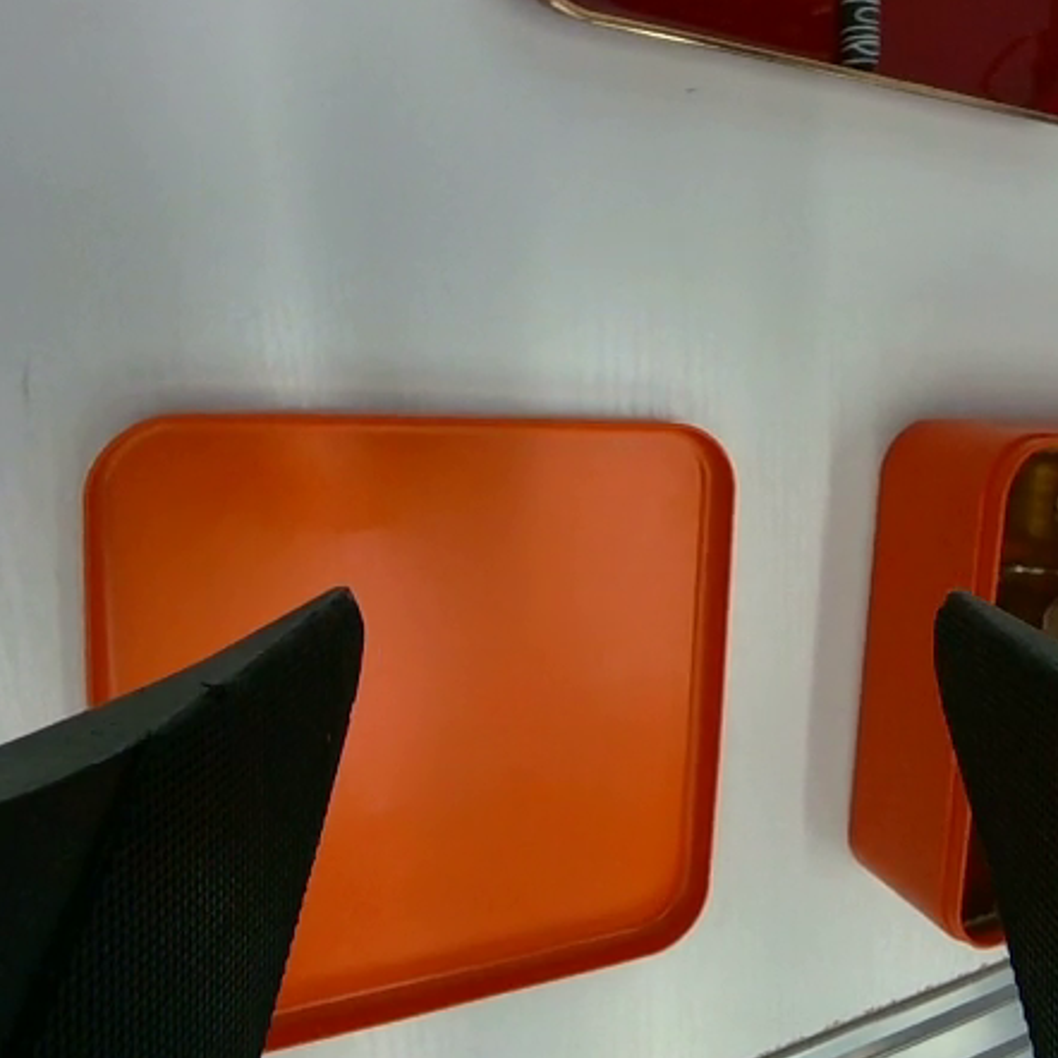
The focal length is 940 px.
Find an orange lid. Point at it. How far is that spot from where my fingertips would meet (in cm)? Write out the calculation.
Where the fingertips would meet: pixel (646, 616), depth ≈ 14.9 cm
Orange lid: pixel (518, 829), depth ≈ 30.5 cm
Ahead = object depth − fingertip depth = 30.5 − 14.9 = 15.6 cm
Right of the fingertips ≈ -4.5 cm
Down from the fingertips ≈ 8.9 cm
Total distance = √(ahead² + right² + down²) = √(15.6² + (-4.5)² + 8.9²) = 18.5 cm
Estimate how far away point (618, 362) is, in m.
0.296
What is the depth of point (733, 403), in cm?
31.6
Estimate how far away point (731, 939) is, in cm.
35.3
